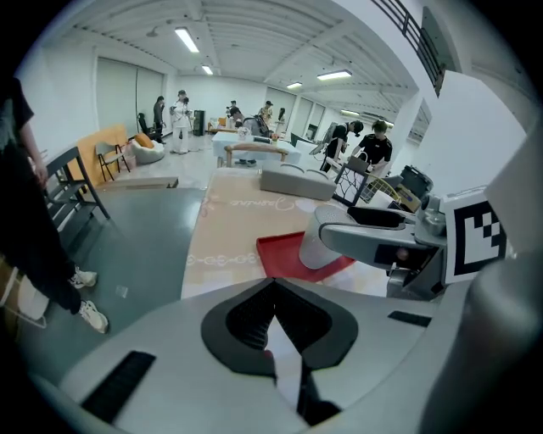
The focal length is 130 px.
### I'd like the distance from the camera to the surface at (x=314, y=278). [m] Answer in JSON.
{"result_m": 0.20}

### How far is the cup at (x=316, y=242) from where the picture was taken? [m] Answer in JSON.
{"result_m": 0.17}

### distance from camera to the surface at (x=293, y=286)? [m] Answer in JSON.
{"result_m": 0.09}

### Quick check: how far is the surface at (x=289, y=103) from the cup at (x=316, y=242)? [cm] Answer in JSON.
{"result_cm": 658}

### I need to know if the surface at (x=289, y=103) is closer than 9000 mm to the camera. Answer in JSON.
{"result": true}

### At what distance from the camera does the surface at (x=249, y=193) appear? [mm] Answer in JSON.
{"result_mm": 352}

